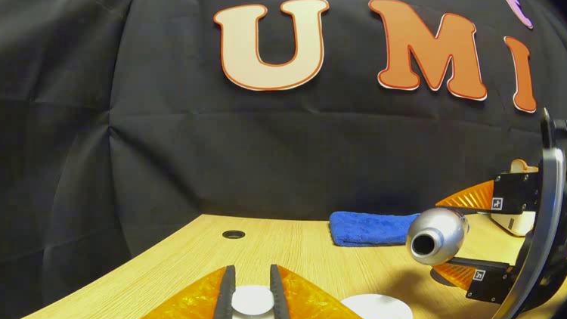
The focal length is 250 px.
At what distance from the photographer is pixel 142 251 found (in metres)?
0.665

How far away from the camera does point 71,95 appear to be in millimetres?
416

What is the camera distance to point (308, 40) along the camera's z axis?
1.906ft

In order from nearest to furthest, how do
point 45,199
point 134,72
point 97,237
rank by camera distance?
point 45,199 < point 97,237 < point 134,72

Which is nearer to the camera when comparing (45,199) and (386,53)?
(45,199)

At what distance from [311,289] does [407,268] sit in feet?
1.284

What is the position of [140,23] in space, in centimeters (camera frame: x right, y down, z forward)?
(-43.7, -51.6, 56.5)

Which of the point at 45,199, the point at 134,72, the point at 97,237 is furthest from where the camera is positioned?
the point at 134,72

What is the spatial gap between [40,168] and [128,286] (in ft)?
1.230

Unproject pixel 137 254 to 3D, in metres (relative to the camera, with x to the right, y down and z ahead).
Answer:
(-0.489, 0.373, 0.660)

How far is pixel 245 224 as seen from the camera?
65.2cm

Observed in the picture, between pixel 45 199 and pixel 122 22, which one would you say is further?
pixel 122 22

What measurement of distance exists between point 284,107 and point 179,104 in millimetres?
299

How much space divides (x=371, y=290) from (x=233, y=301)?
1.056 ft

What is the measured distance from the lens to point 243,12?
0.585 metres

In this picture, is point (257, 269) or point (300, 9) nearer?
point (257, 269)

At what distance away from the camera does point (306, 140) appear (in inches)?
25.12

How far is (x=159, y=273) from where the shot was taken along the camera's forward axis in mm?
325

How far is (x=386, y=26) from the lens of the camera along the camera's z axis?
0.525 m

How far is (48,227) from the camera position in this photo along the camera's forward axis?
13.25 inches

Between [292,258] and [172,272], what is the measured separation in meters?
0.234

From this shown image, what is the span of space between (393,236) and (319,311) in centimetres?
49.7

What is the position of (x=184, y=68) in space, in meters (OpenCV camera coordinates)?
(-0.279, -0.306, 0.615)
